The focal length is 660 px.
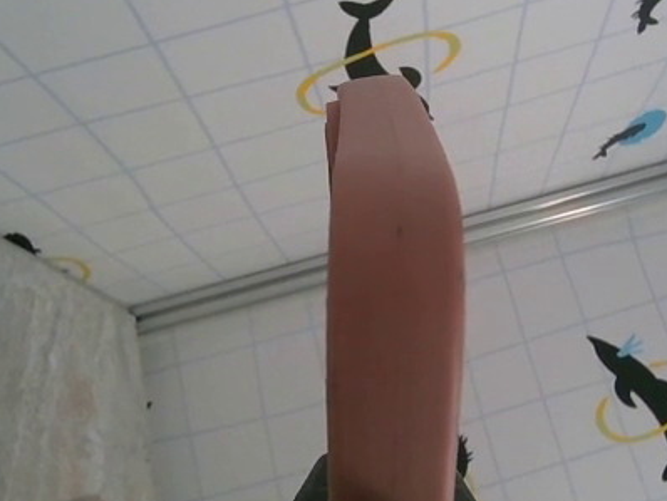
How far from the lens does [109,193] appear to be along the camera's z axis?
57.2cm

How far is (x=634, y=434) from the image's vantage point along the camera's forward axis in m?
0.727

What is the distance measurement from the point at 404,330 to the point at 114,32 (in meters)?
0.392

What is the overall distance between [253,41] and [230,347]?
474 mm

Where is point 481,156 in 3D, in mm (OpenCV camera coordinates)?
(153, -96, 670)

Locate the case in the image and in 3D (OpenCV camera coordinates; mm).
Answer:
(394, 275), at (6, 2, 59)

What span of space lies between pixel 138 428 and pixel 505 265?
465 mm

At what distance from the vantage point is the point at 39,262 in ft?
1.972

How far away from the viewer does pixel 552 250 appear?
805 mm

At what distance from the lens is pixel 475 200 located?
0.769 metres

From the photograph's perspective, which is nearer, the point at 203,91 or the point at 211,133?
the point at 203,91

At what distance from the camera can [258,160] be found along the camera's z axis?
0.576 metres

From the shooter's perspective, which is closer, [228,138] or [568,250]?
[228,138]

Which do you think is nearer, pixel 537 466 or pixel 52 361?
pixel 52 361

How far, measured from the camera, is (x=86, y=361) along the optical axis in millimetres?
634

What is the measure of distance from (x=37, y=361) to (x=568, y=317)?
575 mm

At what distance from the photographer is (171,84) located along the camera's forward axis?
17.98 inches

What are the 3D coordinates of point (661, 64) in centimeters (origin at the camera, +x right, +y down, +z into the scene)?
(29.8, -16.9, 58.0)
